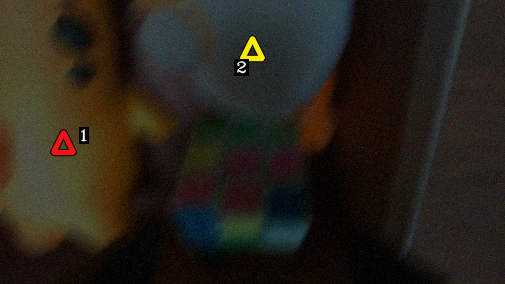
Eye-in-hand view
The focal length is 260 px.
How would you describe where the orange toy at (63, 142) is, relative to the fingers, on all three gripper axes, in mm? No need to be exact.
left: 83 mm, up: 23 mm, forward: 30 mm
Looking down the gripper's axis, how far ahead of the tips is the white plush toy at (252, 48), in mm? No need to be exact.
23 mm
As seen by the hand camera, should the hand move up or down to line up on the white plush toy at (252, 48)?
up
